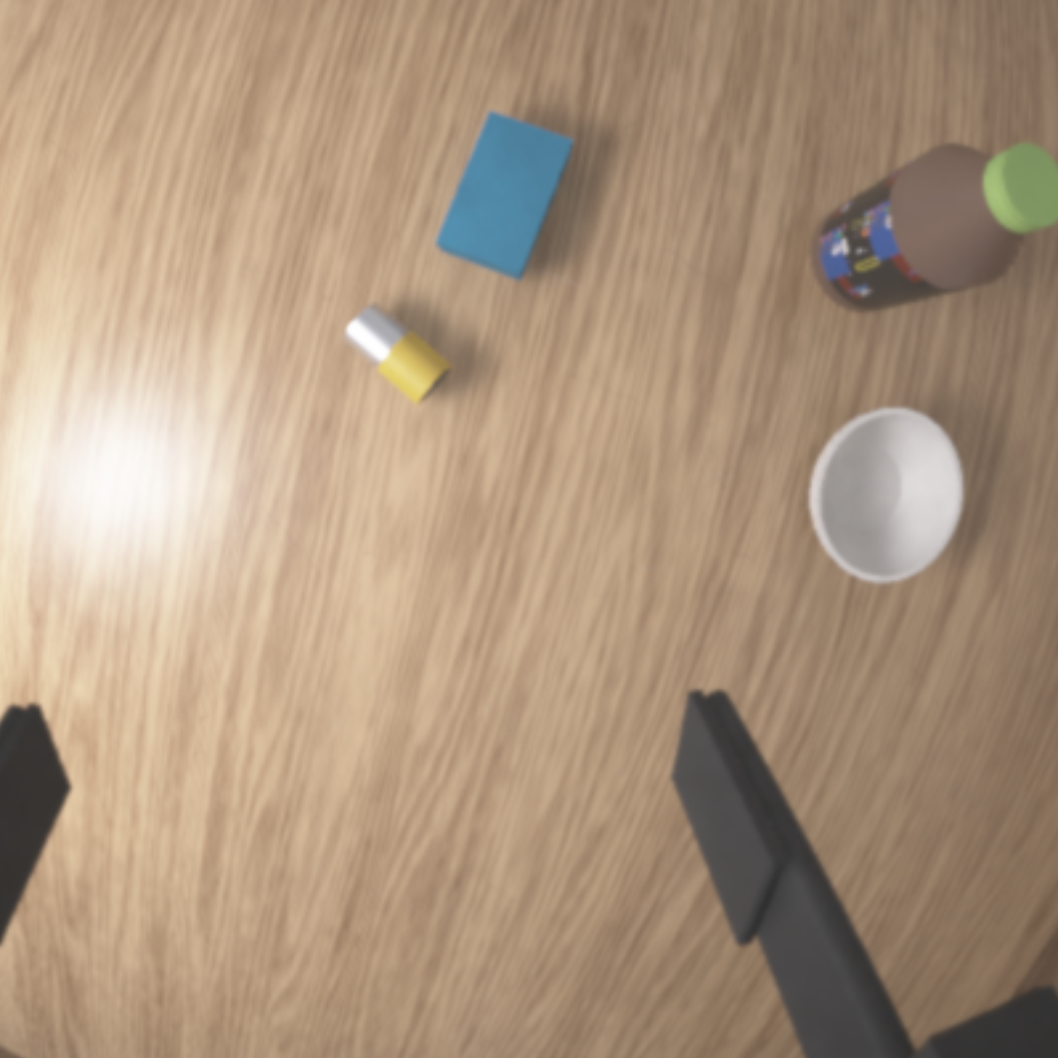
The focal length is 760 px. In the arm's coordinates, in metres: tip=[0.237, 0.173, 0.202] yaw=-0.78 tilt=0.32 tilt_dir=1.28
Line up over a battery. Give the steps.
Battery: pixel (396, 353)
Going straight down, the gripper lands at: (490, 489)
Error right in the picture ≈ -0.041 m
Error up in the picture ≈ 0.070 m
Picture right, in the arm's axes = (cos(yaw), sin(yaw)) = (cos(-0.78), sin(-0.78)) = (0.711, -0.703)
Picture up, in the arm's axes = (-sin(yaw), cos(yaw)) = (0.703, 0.711)
Move = error right × picture right + error up × picture up = -0.041 × (0.711, -0.703) + 0.070 × (0.703, 0.711) = (0.020, 0.079) m
Goal = tip + move = (0.237, 0.173) + (0.020, 0.079) = (0.257, 0.252) m
Length of the move = √(0.020² + 0.079²) = 0.081 m
Lined up before moving (within 0.02 m)? 0.081 ≥ 0.02, so no
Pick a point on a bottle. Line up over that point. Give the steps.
Bottle: pixel (937, 226)
Going straight down, the gripper lands at: (490, 489)
Error right in the picture ≈ 0.184 m
Error up in the picture ≈ 0.107 m
Picture right, in the arm's axes = (cos(yaw), sin(yaw)) = (cos(-0.78), sin(-0.78)) = (0.711, -0.703)
Picture up, in the arm's axes = (-sin(yaw), cos(yaw)) = (0.703, 0.711)
Move = error right × picture right + error up × picture up = 0.184 × (0.711, -0.703) + 0.107 × (0.703, 0.711) = (0.206, -0.053) m
Goal = tip + move = (0.237, 0.173) + (0.206, -0.053) = (0.443, 0.120) m
Length of the move = √(0.206² + (-0.053)²) = 0.213 m
Lined up before moving (within 0.02 m)? 0.213 ≥ 0.02, so no
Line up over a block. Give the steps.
Block: pixel (505, 194)
Going straight down, the gripper lands at: (490, 489)
Error right in the picture ≈ 0.015 m
Error up in the picture ≈ 0.146 m
Picture right, in the arm's axes = (cos(yaw), sin(yaw)) = (cos(-0.78), sin(-0.78)) = (0.711, -0.703)
Picture up, in the arm's axes = (-sin(yaw), cos(yaw)) = (0.703, 0.711)
Move = error right × picture right + error up × picture up = 0.015 × (0.711, -0.703) + 0.146 × (0.703, 0.711) = (0.113, 0.093) m
Goal = tip + move = (0.237, 0.173) + (0.113, 0.093) = (0.350, 0.266) m
Length of the move = √(0.113² + 0.093²) = 0.146 m
Lined up before moving (within 0.02 m)? 0.146 ≥ 0.02, so no
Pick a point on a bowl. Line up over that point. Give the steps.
Bowl: pixel (886, 494)
Going straight down, the gripper lands at: (490, 489)
Error right in the picture ≈ 0.216 m
Error up in the picture ≈ -0.011 m
Picture right, in the arm's axes = (cos(yaw), sin(yaw)) = (cos(-0.78), sin(-0.78)) = (0.711, -0.703)
Picture up, in the arm's axes = (-sin(yaw), cos(yaw)) = (0.703, 0.711)
Move = error right × picture right + error up × picture up = 0.216 × (0.711, -0.703) + (-0.011) × (0.703, 0.711) = (0.146, -0.160) m
Goal = tip + move = (0.237, 0.173) + (0.146, -0.160) = (0.383, 0.013) m
Length of the move = √(0.146² + (-0.160)²) = 0.217 m
Lined up before moving (within 0.02 m)? 0.217 ≥ 0.02, so no
